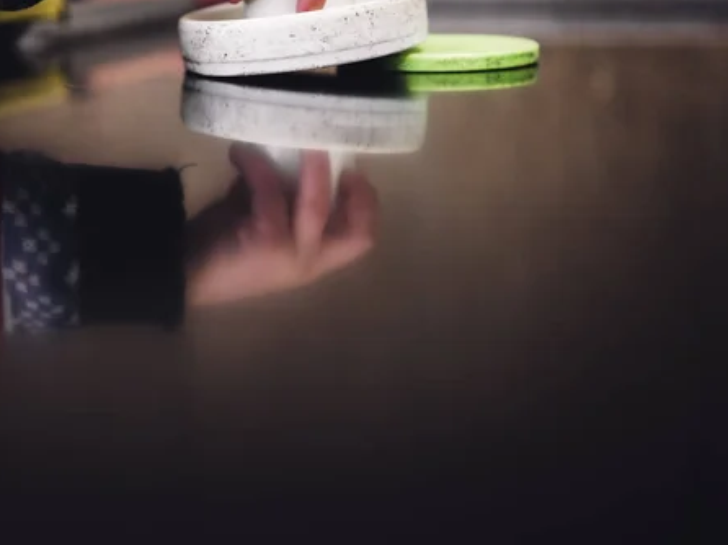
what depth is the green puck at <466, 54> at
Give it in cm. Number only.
66

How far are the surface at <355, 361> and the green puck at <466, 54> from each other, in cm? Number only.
32

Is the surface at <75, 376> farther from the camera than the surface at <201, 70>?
Nope

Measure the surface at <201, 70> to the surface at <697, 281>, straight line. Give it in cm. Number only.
31

